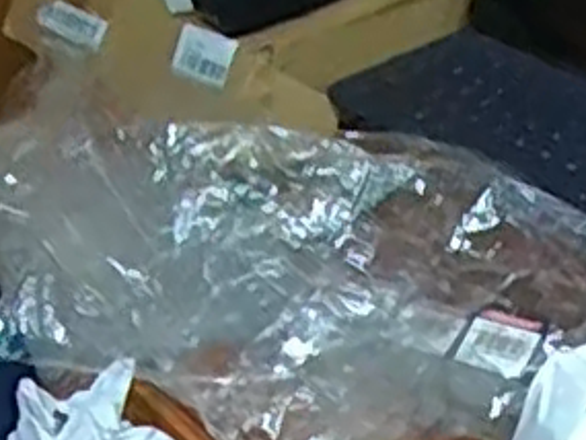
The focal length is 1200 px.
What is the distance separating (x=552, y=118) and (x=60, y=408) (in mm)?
298

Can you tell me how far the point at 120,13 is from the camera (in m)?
0.79

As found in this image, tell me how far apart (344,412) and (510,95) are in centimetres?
23.6

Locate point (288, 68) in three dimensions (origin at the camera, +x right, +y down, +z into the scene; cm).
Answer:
(-0.2, -8.8, 69.5)

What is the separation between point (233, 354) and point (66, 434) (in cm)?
8.4

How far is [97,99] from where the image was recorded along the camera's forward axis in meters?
0.57

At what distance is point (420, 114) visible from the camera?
66.9 cm

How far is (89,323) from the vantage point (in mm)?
553

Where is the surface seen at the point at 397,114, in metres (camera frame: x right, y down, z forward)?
(0.060, -0.061, 0.682)

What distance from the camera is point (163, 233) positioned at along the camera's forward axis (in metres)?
0.57

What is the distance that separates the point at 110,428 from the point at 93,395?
0.092 feet

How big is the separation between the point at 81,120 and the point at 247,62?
0.485 feet

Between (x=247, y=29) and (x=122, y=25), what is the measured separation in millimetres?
109

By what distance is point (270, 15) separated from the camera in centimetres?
71.2

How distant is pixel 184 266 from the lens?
0.57m

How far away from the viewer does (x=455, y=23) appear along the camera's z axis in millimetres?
757

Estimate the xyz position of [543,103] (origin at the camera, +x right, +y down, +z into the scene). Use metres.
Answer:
(0.141, -0.065, 0.662)

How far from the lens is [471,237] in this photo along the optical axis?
0.50 metres
